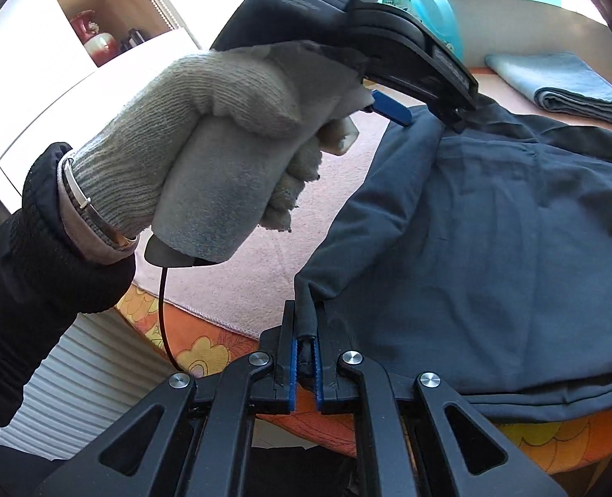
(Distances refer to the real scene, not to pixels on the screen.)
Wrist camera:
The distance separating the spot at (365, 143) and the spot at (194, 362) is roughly 11.9 in.
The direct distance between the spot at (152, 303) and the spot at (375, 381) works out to 12.0 in.
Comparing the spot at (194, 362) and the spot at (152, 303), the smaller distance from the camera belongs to the spot at (194, 362).
